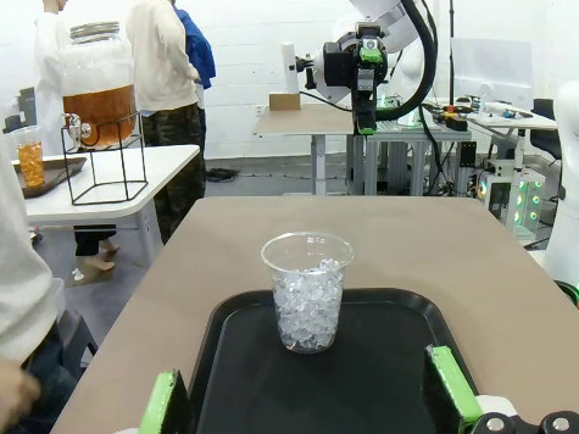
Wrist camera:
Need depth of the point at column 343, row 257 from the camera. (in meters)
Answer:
0.441 metres
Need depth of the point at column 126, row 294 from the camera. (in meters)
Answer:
2.159 metres
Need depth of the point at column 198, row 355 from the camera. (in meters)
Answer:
0.451 metres
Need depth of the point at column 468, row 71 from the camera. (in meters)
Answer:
2.309 metres
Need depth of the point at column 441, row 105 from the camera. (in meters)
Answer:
2.654 metres
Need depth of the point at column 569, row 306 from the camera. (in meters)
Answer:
0.494 metres
